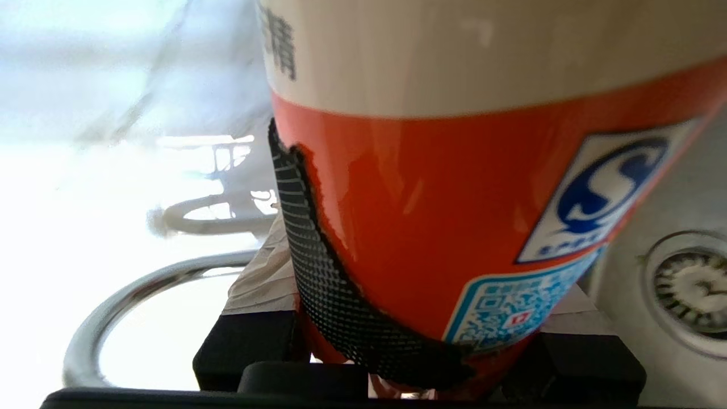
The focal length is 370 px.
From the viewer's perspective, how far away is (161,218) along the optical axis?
42.8cm

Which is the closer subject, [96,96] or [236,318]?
[236,318]

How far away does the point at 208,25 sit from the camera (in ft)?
1.206

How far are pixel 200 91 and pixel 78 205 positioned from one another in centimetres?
18.8

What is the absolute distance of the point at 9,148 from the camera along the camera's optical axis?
1.231 feet

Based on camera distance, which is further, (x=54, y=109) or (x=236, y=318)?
(x=54, y=109)

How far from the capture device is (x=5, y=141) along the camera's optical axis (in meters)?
0.373

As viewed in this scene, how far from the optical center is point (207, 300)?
1.200 feet

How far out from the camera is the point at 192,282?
0.367 meters

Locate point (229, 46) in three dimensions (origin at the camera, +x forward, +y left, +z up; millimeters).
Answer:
(377, 139, 168)

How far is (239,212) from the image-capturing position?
44.0 centimetres

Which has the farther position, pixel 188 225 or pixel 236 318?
pixel 188 225

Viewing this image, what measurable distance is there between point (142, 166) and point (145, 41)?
0.130m

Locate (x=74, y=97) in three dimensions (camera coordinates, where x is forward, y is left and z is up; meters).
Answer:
(0.371, 0.295, 0.114)

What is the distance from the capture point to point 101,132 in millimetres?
386

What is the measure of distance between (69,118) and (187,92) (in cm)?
12.2

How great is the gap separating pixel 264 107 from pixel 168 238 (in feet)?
0.637

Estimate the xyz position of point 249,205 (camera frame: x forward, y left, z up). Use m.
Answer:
(0.439, 0.136, 0.004)

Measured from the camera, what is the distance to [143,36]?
0.362 m

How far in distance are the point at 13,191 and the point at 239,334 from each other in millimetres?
462

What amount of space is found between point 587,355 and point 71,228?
0.503 meters
